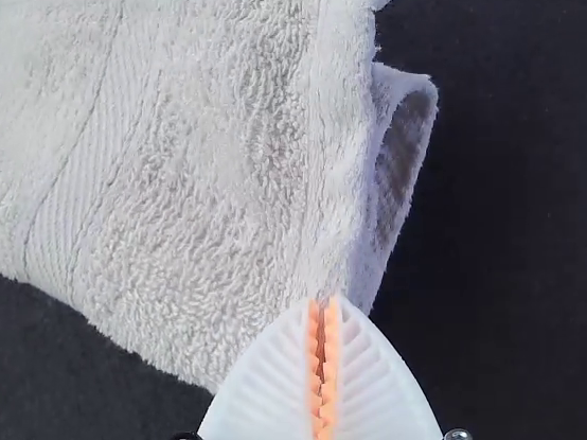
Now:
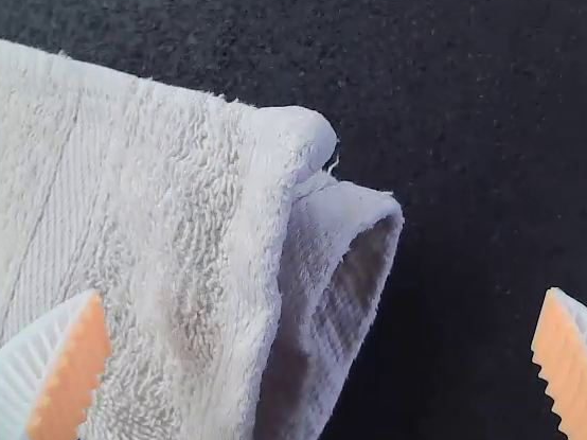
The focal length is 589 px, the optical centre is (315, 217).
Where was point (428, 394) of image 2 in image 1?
[469, 286]
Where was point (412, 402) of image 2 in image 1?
[454, 294]
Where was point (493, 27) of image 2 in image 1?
out of view
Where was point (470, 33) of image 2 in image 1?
out of view
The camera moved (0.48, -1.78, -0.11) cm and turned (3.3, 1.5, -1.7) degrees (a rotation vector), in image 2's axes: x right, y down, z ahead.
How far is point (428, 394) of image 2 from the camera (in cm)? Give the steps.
Same point in image 1: (469, 286)
Lens distortion: too large to triangulate
Estimated depth ≈ 13.2 cm
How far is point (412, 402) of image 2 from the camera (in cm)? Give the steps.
Same point in image 1: (454, 294)
Lens distortion: too large to triangulate
Estimated depth ≈ 13.2 cm
